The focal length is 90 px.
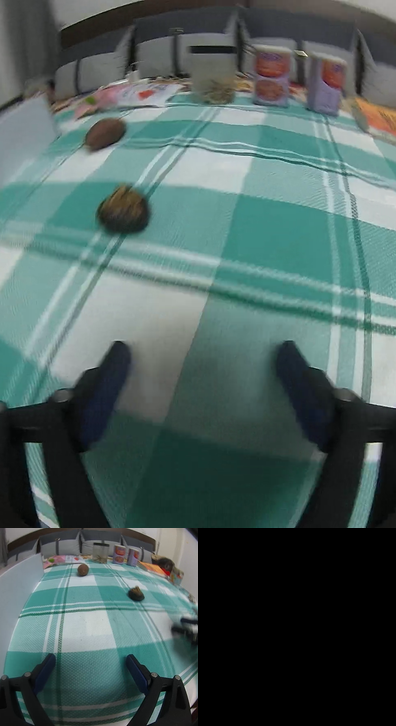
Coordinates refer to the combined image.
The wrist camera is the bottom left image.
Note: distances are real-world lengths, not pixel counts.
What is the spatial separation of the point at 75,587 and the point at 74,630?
0.137 metres

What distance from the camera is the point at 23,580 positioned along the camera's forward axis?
15.1cm

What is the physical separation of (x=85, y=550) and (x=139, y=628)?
1279mm

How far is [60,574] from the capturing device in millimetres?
285

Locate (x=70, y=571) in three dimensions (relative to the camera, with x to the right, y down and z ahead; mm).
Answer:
(-103, -215, 303)

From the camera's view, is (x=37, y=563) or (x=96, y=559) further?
(x=96, y=559)

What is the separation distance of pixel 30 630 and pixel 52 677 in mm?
92

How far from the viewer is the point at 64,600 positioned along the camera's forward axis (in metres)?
0.184

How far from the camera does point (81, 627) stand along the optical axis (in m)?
0.145

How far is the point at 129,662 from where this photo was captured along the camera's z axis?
0.105m

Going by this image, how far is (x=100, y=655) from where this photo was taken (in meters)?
0.119

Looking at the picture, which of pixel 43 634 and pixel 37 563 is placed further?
pixel 37 563

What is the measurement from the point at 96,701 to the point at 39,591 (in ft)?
0.902

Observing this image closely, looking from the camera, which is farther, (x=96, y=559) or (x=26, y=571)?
(x=96, y=559)

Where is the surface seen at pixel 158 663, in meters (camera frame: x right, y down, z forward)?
(0.092, 0.055, 0.116)

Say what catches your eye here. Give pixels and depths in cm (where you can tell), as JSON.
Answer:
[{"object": "clear jar", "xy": [101, 553]}, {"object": "white board", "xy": [7, 592]}, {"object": "round brown fruit", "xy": [83, 569], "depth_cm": 25.5}, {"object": "green-and-white checked cloth", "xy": [85, 625], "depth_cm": 14.8}, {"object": "small box", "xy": [176, 575]}, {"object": "orange book", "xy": [152, 568], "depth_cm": 46.8}]

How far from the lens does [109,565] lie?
389mm

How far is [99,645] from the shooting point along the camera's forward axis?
12.8 cm
